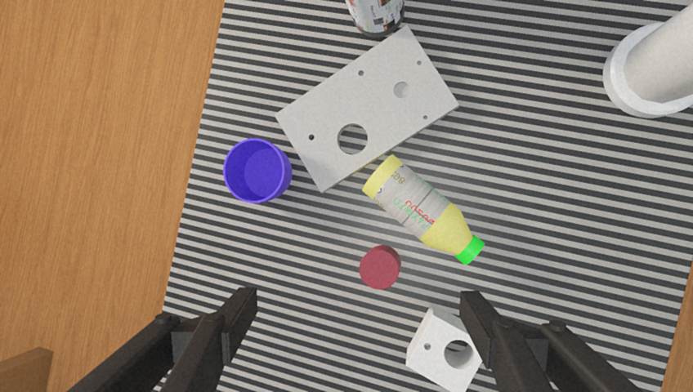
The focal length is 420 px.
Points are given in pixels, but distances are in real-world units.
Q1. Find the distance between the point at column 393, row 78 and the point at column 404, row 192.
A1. ~13 centimetres.

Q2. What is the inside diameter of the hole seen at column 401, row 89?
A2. ~2 centimetres.

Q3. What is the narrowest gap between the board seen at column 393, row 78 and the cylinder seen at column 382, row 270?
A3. ~8 centimetres.

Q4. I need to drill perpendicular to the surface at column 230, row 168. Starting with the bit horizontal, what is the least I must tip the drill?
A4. ~3 degrees.

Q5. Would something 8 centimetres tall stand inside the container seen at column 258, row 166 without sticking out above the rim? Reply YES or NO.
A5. NO.

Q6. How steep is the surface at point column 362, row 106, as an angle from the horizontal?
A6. ~0 degrees.

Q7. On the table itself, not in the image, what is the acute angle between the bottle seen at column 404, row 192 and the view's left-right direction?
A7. ~40 degrees.

